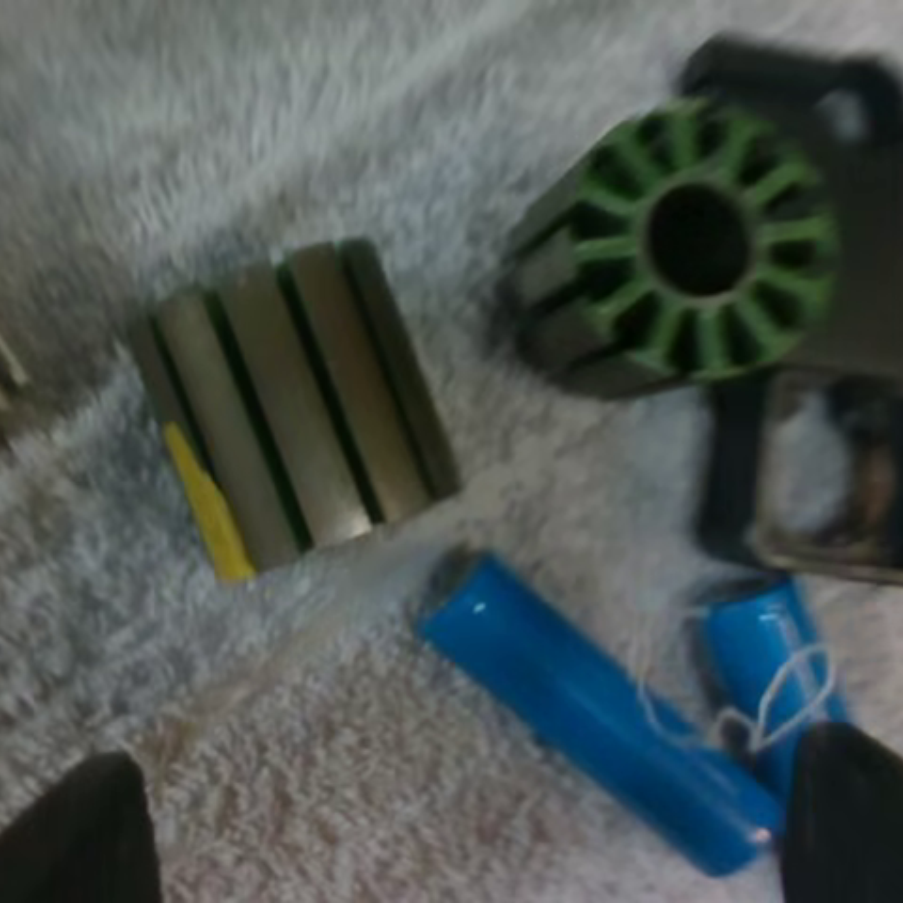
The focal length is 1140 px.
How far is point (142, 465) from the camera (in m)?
0.187
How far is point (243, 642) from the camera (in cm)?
18.8
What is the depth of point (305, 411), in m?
0.155
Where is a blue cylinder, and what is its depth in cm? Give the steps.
Position in the image: (497, 631)
Endpoints: (454, 594), (758, 852)
Size in pixels = sqrt((758 - 454)^2 + (852 - 594)^2) = 399 px
True size: about 6.4 cm
Depth = focal length * true size / size in pixels = 1140 * 6.4 / 399 = 18.3 cm
